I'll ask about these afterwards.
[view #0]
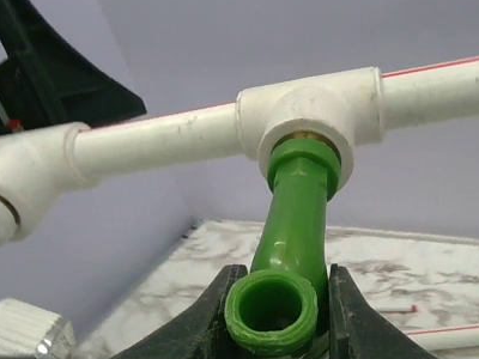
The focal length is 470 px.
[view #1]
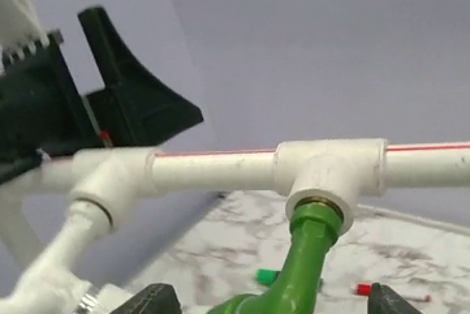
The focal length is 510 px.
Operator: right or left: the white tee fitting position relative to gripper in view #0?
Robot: Left.
